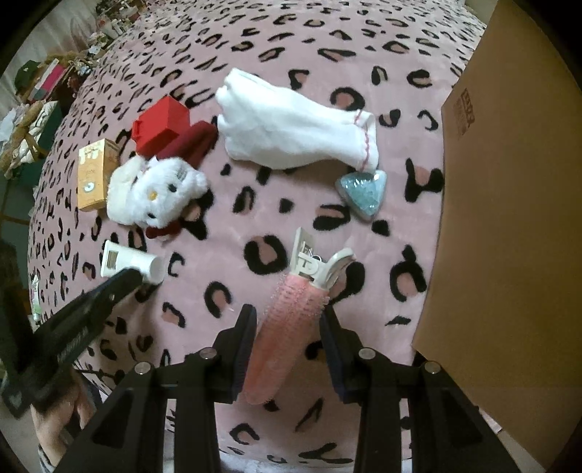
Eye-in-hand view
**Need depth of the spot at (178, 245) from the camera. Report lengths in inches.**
Somewhere near 7.4in.

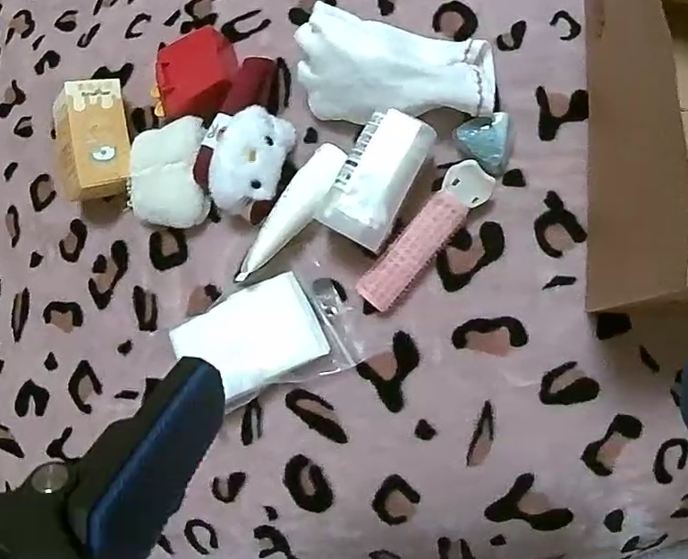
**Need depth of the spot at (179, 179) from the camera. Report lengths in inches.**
Somewhere near 13.9in.

